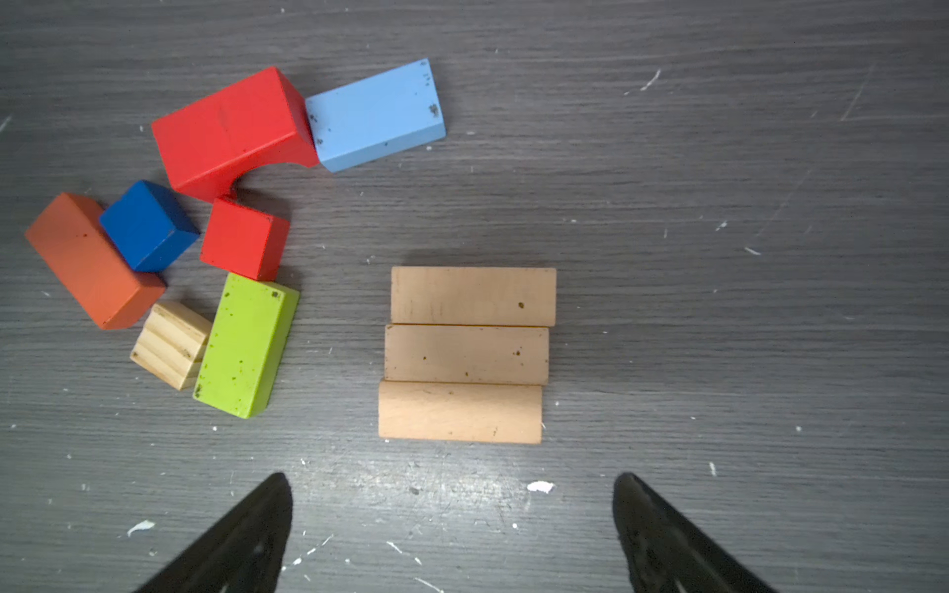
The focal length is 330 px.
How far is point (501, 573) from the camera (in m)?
0.165
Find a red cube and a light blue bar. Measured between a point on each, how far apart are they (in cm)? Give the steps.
Red cube: pixel (245, 235), depth ~ 16.0 cm
Light blue bar: pixel (373, 118), depth ~ 15.1 cm
Gap across the image ~ 8.0 cm
Depth gap = 16.0 - 15.1 = 0.9 cm
Total distance = sqrt(gap across the image**2 + depth gap**2) = sqrt(8.0**2 + 0.9**2) = 8.1 cm
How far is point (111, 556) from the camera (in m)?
0.186
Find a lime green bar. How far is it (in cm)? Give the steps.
Position in the image: (258, 305)
Edge pixels: (226, 412), (264, 282)
Apparent size = sqrt((264 - 226)**2 + (412 - 282)**2) = 135 px
True size ~ 6.3 cm
Depth = focal length * true size / apparent size = 330 * 6.3 / 135 = 15.4 cm
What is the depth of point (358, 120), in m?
0.152
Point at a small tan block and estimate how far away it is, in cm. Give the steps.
Position in the image: (430, 353)
Edge pixels: (385, 352), (548, 356)
Apparent size = sqrt((548 - 385)**2 + (356 - 352)**2) = 163 px
True size ~ 7.3 cm
Depth = focal length * true size / apparent size = 330 * 7.3 / 163 = 14.8 cm
